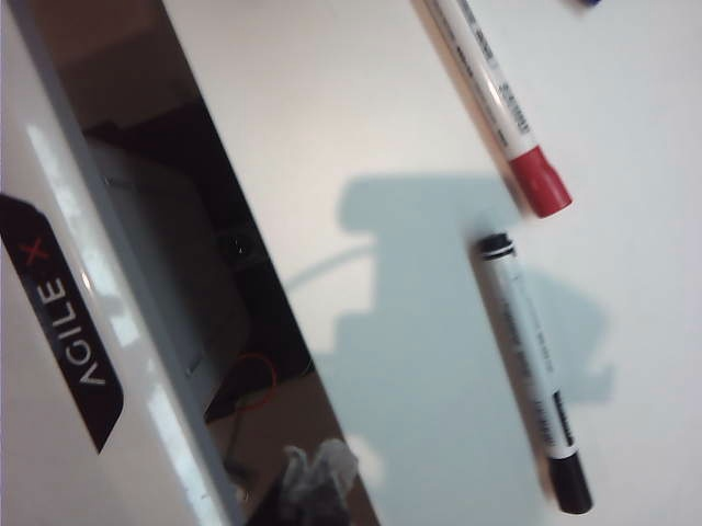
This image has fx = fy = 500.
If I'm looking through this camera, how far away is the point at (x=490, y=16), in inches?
9.0 inches
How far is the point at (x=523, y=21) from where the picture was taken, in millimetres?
229 millimetres
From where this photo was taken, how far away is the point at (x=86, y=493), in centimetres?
27.8 centimetres
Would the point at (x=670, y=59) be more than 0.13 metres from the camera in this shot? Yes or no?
yes
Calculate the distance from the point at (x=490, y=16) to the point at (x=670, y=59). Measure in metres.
0.084 metres
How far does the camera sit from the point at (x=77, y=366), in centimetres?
27.1 centimetres
